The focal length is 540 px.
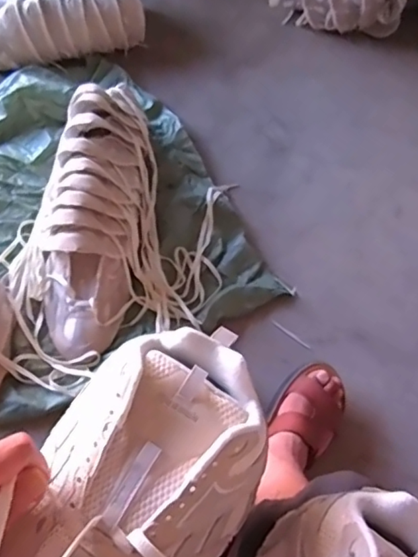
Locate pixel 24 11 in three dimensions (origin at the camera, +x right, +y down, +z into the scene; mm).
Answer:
(-403, -583, 1144)

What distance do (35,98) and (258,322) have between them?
25.91 inches

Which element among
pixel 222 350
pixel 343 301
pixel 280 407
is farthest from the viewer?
pixel 343 301

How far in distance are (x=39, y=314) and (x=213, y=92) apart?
69.5 centimetres

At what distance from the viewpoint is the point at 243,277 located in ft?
3.369

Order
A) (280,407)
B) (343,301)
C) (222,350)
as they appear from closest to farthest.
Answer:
(222,350) → (280,407) → (343,301)

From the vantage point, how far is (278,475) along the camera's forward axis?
719 millimetres

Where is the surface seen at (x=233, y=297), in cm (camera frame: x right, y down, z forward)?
(4.5, 3.5, 98.4)

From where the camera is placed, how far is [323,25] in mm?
1344

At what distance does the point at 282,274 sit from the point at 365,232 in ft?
0.661

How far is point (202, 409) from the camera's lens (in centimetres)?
37.0

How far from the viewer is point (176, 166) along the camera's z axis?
3.711 ft

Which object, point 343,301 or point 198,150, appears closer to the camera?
point 343,301

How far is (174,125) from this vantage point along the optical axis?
1174mm

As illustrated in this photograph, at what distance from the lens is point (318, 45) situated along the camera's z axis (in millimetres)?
1400

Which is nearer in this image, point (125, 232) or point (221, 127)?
point (125, 232)

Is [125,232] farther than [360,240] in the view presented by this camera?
No

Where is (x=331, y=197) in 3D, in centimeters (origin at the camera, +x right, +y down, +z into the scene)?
(26.7, -17.7, 117.5)

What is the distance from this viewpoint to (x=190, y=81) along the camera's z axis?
4.294 feet

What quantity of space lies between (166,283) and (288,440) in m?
0.360

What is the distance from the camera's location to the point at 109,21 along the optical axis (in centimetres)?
122.2

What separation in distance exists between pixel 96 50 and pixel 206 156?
39.2cm

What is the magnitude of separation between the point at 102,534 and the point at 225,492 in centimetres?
8.2
